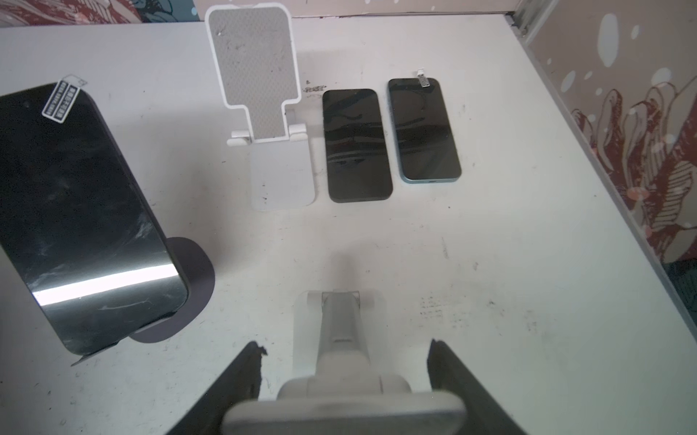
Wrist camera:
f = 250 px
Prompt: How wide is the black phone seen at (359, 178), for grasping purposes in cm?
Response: About 7.0 centimetres

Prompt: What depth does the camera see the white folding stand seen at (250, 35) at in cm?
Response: About 19.3 centimetres

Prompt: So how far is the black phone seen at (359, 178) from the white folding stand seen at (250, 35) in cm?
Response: About 15.3 centimetres

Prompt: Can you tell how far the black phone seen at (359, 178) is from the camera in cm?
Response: About 27.2 centimetres

